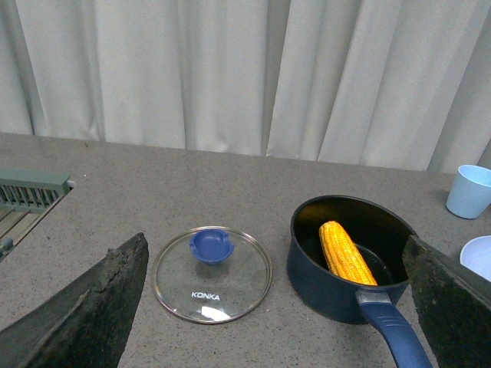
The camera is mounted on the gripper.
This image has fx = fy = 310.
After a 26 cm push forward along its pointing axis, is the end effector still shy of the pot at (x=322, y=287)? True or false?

False

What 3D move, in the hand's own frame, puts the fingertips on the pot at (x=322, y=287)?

Right: 8.1 cm, down: 21.4 cm and forward: 17.4 cm

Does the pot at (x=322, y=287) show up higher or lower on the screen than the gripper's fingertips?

Lower

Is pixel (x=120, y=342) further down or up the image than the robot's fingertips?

Down

